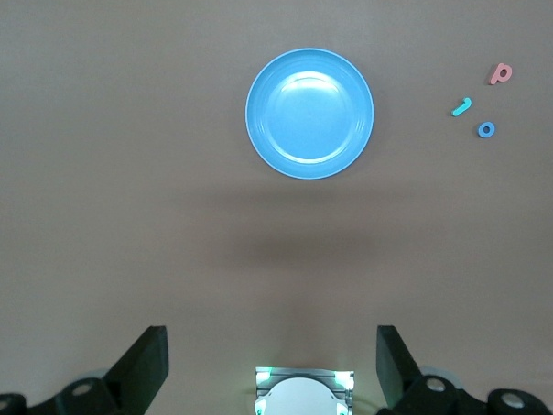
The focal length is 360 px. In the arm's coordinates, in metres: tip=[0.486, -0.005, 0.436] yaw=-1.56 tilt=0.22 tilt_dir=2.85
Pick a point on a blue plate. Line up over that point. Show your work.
Blue plate: at (310, 113)
Spot straight below the gripper: (306, 158)
Offset right in the picture ≈ 0.008 m
Offset up in the picture ≈ 0.073 m
Picture right, in the arm's axes = (cos(yaw), sin(yaw)) = (cos(-1.56), sin(-1.56)) = (0.011, -1.000)
Picture up, in the arm's axes = (-sin(yaw), cos(yaw)) = (1.000, 0.011)
Move = offset right × picture right + offset up × picture up = 0.008 × (0.011, -1.000) + 0.073 × (1.000, 0.011) = (0.073, -0.007) m
Goal = tip + move = (0.486, -0.005) + (0.073, -0.007) = (0.559, -0.012) m
Length of the move = √(0.073² + (-0.007)²) = 0.073 m
Already lined up (within 0.02 m)? 0.073 ≥ 0.02, so no
